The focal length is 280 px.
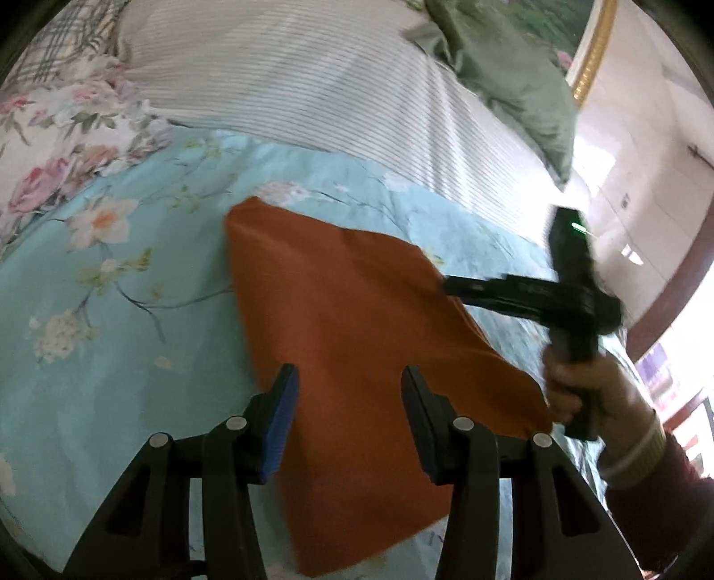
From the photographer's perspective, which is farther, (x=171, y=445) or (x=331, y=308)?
(x=331, y=308)

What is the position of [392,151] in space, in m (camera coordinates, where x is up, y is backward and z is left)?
(0.293, -0.488, -0.081)

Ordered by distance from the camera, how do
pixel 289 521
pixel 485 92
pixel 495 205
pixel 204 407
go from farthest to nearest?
pixel 495 205 > pixel 485 92 > pixel 204 407 > pixel 289 521

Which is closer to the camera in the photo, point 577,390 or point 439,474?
point 439,474

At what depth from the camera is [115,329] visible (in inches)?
6.15

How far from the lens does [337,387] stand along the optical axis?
0.191m

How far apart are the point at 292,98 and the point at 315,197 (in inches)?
8.38

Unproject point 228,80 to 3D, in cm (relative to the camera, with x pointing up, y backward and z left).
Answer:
(37.9, -32.9, 21.3)

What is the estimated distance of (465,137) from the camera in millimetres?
482

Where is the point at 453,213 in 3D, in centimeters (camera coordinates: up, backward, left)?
(18.7, -54.9, -22.2)

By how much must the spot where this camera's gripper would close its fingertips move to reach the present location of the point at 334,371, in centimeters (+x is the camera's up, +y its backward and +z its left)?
(-1.8, -6.9, 1.2)

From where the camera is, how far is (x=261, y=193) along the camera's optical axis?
1.097ft

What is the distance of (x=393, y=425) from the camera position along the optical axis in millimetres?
183

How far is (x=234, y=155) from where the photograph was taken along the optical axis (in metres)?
0.365

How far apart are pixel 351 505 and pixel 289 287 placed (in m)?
0.174

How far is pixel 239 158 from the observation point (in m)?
0.364

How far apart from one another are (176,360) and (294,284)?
0.117 meters

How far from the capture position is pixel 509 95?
402mm

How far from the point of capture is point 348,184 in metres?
0.432

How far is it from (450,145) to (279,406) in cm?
58.7

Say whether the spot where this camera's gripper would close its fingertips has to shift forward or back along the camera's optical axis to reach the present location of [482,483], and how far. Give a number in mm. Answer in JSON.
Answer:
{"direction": "back", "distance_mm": 80}

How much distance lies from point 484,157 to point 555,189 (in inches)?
13.54

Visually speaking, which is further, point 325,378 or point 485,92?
point 485,92

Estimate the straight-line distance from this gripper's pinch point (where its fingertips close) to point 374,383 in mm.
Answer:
81

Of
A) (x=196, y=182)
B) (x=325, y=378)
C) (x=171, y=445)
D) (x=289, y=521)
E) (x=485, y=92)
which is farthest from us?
(x=485, y=92)

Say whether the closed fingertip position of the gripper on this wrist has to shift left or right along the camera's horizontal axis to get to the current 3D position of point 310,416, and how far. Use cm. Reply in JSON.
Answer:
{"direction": "left", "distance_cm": 2.6}

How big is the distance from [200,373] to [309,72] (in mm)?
477
